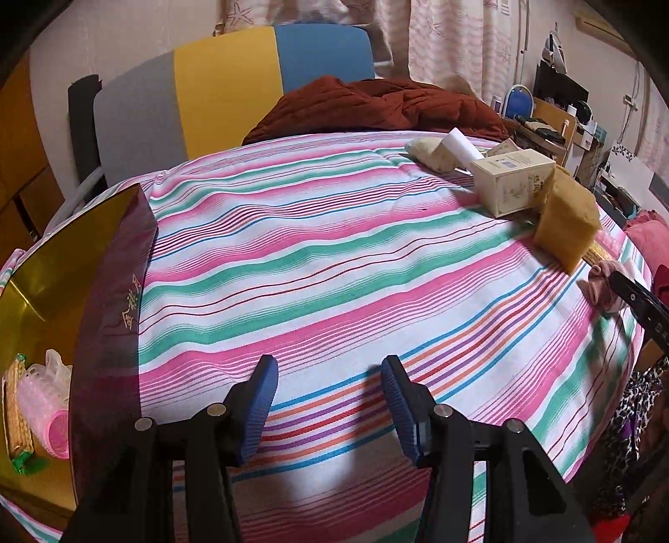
Prompt: checking depth order, point column 444, row 236 or point column 160, row 107 nearer the camera?
Response: point column 444, row 236

Prompt: checking depth order, point column 434, row 358 or point column 154, row 145 nearer the camera?
Response: point column 434, row 358

Prompt: checking depth order, point column 387, row 484 or point column 423, row 152 nearer the camera?
Response: point column 387, row 484

Prompt: Calculate the distance from point column 285, row 248 to point column 444, row 236.
Response: 133 mm

